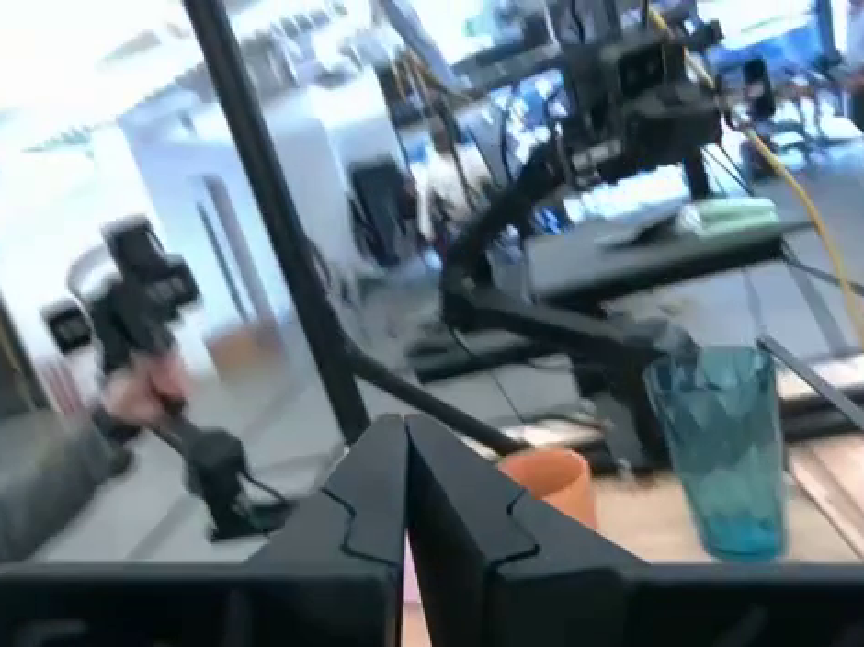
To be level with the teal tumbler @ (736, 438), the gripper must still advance 28.4cm.
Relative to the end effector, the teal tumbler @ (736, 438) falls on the right.
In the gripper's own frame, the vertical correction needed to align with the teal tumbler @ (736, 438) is 16.6cm down.
